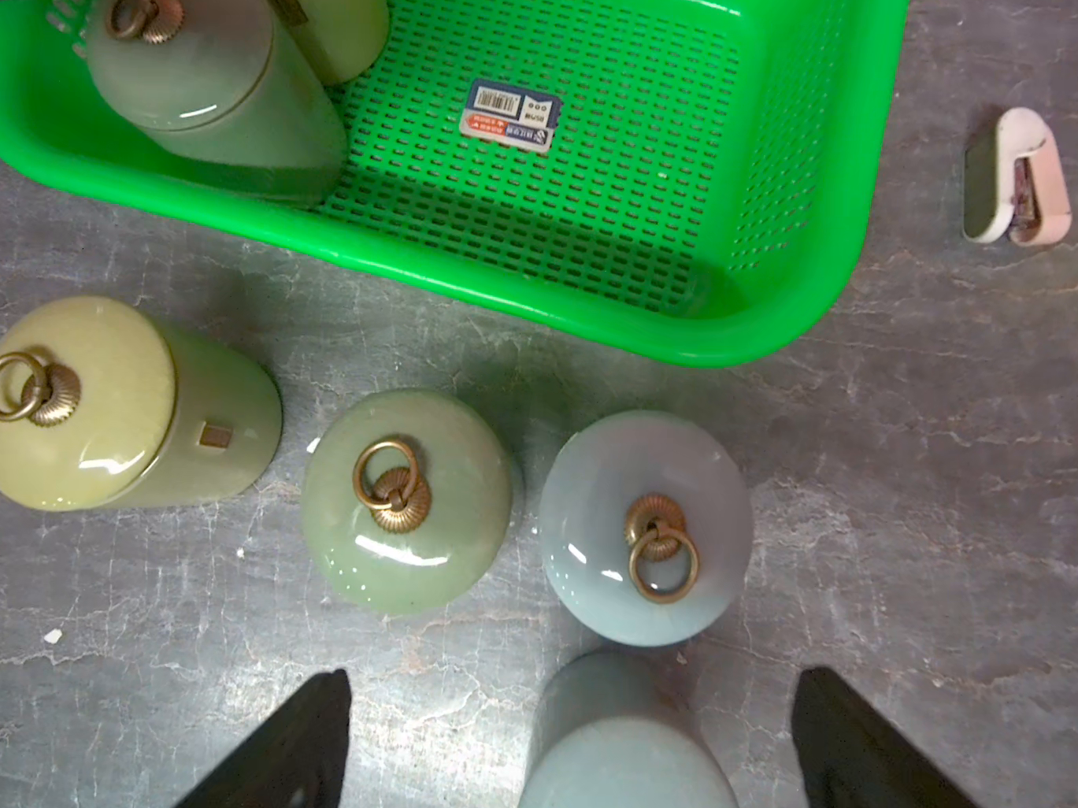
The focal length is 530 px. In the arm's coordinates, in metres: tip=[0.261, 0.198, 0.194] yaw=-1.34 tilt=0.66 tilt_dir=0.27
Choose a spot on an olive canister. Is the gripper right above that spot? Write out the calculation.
Olive canister: pixel (124, 413)
Going straight down, the gripper lands at: (574, 612)
Gap right in the image ~ -0.174 m
Gap up in the image ~ 0.065 m
Image right, in the arm's axes = (cos(yaw), sin(yaw)) = (cos(-1.34), sin(-1.34)) = (0.229, -0.973)
Image up, in the arm's axes = (-sin(yaw), cos(yaw)) = (0.973, 0.229)
Move = gap right * image right + gap up * image up = -0.174 * (0.229, -0.973) + 0.065 * (0.973, 0.229) = (0.023, 0.184) m
New position = tip + move = (0.261, 0.198) + (0.023, 0.184) = (0.284, 0.382) m
Length of the move = sqrt(0.023**2 + 0.184**2) = 0.185 m
Lined up (within 0.02 m)? 0.185 >= 0.02, so no
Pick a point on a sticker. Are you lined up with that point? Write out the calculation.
Sticker: pixel (512, 114)
Going straight down, the gripper lands at: (574, 612)
Gap right in the image ~ -0.040 m
Gap up in the image ~ 0.250 m
Image right, in the arm's axes = (cos(yaw), sin(yaw)) = (cos(-1.34), sin(-1.34)) = (0.229, -0.973)
Image up, in the arm's axes = (-sin(yaw), cos(yaw)) = (0.973, 0.229)
Move = gap right * image right + gap up * image up = -0.040 * (0.229, -0.973) + 0.250 * (0.973, 0.229) = (0.234, 0.096) m
New position = tip + move = (0.261, 0.198) + (0.234, 0.096) = (0.495, 0.294) m
Length of the move = sqrt(0.234**2 + 0.096**2) = 0.253 m
Lined up (within 0.02 m)? 0.253 >= 0.02, so no
